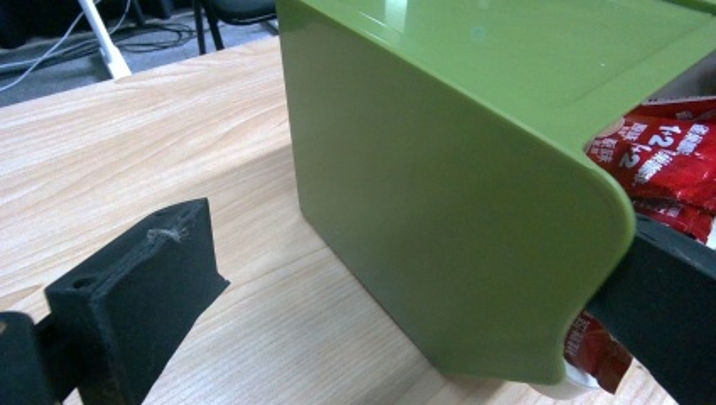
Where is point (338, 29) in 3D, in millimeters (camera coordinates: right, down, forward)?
(-6, -54, 113)

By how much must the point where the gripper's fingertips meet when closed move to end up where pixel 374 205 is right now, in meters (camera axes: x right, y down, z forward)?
(-0.003, -0.007, 0.030)

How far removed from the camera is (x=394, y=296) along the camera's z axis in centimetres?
16.5

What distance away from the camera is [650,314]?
66 millimetres

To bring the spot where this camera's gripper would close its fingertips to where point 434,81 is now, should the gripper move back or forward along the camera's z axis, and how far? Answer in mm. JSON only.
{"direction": "back", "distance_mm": 23}

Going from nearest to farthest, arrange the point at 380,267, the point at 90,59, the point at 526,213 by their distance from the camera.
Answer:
the point at 526,213, the point at 380,267, the point at 90,59

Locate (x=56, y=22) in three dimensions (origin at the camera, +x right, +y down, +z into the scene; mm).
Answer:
(-1297, -776, 1566)

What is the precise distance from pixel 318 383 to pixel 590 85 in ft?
0.496

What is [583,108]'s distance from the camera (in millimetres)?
82

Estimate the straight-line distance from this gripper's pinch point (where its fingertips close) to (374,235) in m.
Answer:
0.042

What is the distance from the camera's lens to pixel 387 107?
0.111m

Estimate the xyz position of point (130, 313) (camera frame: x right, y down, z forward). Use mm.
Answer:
(-38, 19, 61)

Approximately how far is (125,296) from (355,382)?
0.416 feet

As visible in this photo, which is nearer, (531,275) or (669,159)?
(531,275)

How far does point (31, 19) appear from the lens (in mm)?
1520

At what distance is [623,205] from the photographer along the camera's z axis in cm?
6.7

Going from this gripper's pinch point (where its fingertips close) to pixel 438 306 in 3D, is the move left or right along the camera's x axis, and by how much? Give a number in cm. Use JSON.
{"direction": "right", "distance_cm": 2.0}

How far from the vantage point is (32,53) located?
5.030 feet

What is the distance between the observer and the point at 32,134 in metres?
0.267

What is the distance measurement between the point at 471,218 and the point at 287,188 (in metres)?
0.160

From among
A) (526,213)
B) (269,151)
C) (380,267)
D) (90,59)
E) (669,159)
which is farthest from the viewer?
(90,59)

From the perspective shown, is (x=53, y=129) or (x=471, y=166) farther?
(x=53, y=129)

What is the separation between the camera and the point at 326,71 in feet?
0.424

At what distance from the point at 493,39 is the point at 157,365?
0.120 meters

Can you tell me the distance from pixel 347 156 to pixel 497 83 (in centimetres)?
6.8

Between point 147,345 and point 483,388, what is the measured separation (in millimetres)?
147

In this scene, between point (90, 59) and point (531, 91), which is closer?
point (531, 91)
